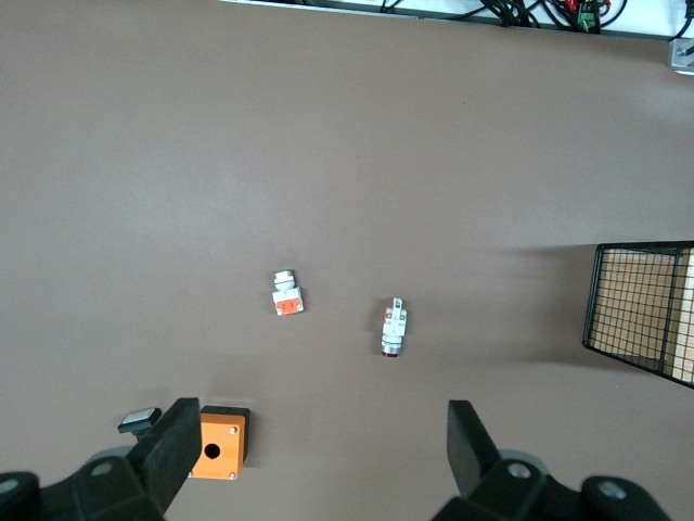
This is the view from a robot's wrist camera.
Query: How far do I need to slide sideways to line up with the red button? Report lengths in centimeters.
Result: right: 6.9 cm
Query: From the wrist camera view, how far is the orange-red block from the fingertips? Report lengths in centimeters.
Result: 44.2 cm
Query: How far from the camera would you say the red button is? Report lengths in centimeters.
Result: 59.1 cm
